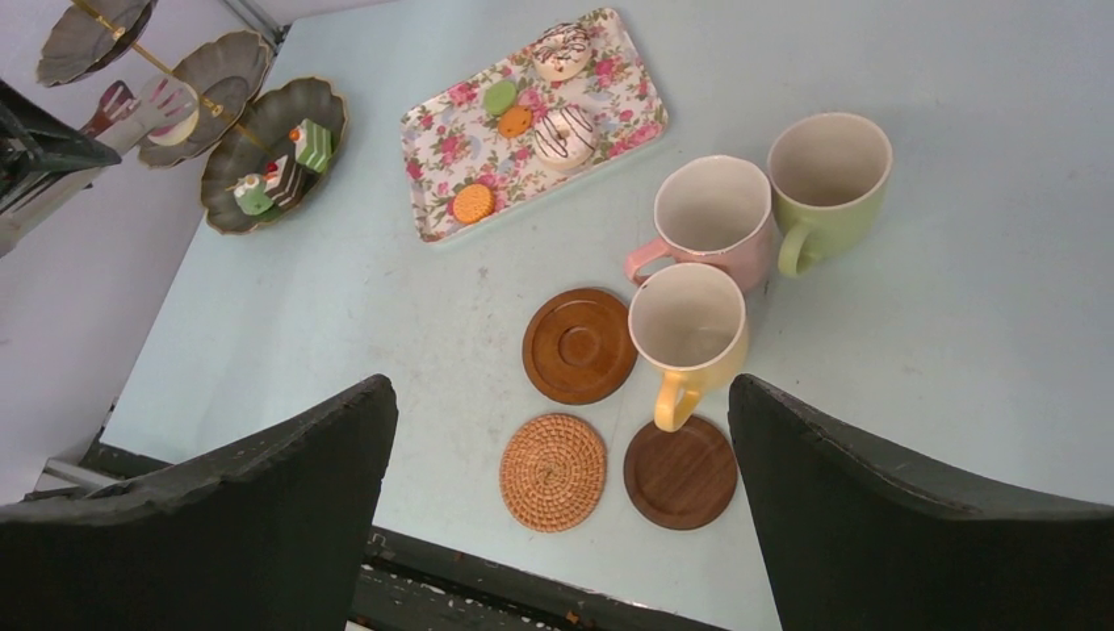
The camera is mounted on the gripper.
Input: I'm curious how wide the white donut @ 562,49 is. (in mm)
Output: 69 mm, roughly.
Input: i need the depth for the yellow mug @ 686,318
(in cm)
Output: Approximately 44.8 cm.
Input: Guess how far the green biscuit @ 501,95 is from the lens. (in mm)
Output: Close to 674 mm.
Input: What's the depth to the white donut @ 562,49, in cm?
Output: It's about 62.9 cm away.
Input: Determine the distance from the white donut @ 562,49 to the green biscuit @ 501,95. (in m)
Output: 0.093 m
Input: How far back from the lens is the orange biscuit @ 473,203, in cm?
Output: The camera is 62.2 cm from the orange biscuit @ 473,203.
